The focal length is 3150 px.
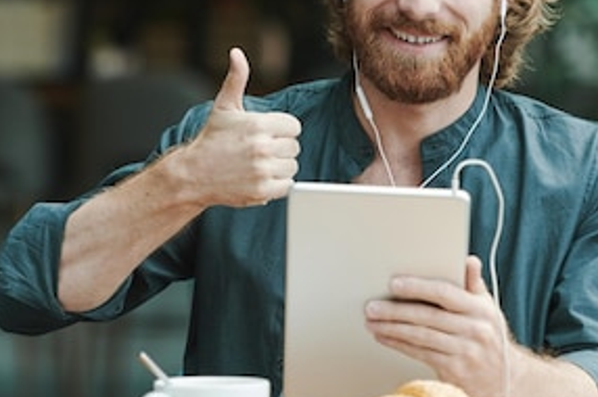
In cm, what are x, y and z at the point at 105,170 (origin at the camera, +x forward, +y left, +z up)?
(1149, 70, 10)

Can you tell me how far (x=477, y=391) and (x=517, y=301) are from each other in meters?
0.46

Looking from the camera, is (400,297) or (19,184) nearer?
(400,297)

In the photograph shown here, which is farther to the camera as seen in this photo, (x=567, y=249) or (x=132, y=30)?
(x=132, y=30)

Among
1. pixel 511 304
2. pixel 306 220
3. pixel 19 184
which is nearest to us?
pixel 306 220

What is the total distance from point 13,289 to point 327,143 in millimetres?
445

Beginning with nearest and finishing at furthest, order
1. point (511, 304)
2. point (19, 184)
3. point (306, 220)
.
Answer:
point (306, 220), point (511, 304), point (19, 184)

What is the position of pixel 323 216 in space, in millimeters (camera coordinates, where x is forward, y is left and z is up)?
(2666, -20, -15)

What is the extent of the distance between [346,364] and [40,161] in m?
9.11

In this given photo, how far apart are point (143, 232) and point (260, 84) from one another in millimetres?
9311

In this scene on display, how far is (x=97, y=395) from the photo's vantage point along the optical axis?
1138 centimetres

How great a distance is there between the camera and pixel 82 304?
10.4 feet

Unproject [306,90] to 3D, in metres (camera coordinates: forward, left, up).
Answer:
(3.56, -0.01, 0.12)

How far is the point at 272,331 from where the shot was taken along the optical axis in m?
3.29

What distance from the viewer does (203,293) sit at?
132 inches

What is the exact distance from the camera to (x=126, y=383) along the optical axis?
38.8 ft

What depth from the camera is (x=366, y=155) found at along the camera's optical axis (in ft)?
11.2

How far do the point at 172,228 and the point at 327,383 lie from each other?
14.1 inches

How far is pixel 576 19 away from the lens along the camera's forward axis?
10.1 meters

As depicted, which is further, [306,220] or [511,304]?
[511,304]

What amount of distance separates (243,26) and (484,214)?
1028cm

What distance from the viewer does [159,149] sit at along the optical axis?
3.46 metres

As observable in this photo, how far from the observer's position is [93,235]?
3115 mm
